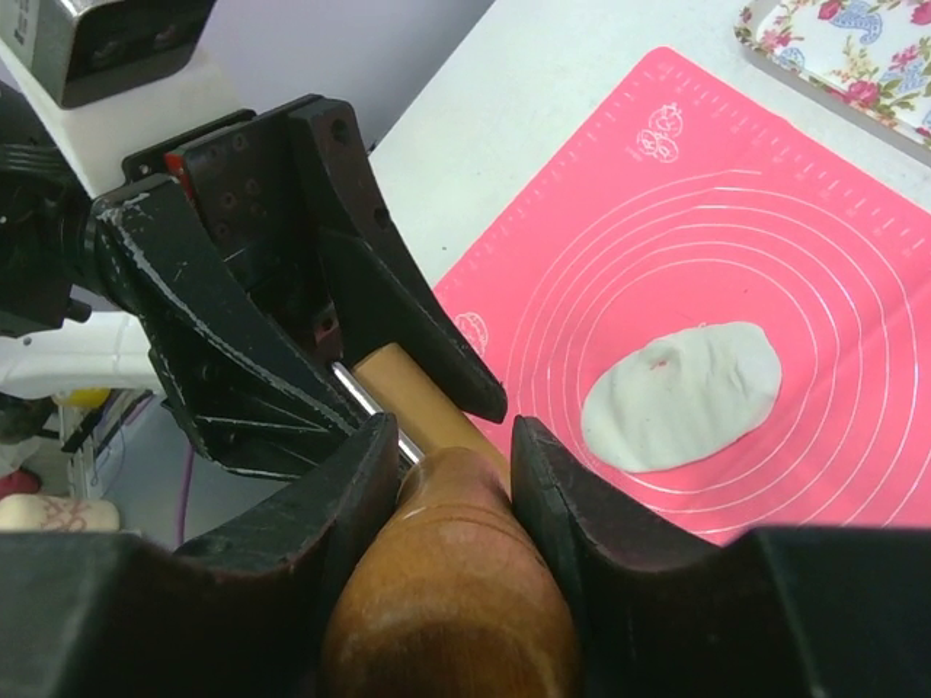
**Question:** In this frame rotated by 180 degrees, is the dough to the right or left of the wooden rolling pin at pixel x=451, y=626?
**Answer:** left

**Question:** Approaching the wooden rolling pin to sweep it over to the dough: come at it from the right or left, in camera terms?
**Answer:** left

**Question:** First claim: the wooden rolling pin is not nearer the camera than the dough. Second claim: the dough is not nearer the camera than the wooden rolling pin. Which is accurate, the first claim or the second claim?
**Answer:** the second claim

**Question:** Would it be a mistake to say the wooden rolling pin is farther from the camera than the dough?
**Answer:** yes

